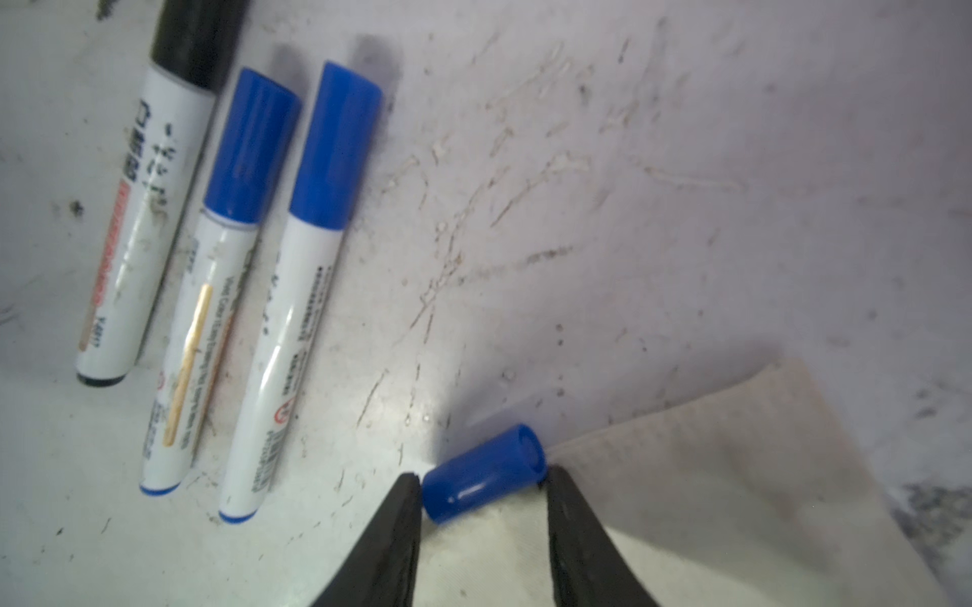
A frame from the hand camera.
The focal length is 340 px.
How far should the hand move laterally to line up with the cream glove near column 710, row 473?
Answer: 5.6 cm right
